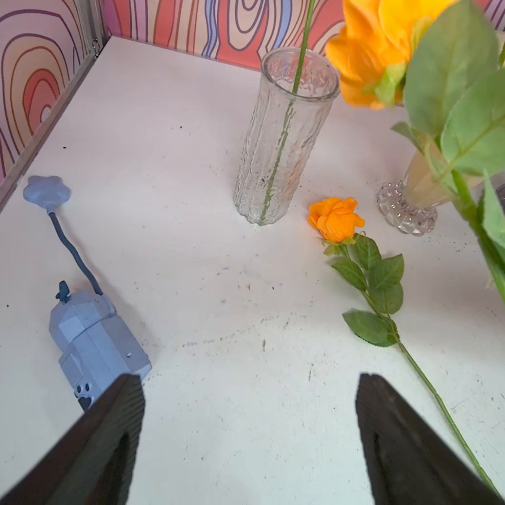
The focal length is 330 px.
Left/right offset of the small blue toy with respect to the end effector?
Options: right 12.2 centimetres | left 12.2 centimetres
left 12.2 centimetres
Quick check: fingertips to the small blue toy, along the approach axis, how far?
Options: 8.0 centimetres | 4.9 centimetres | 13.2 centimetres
13.2 centimetres
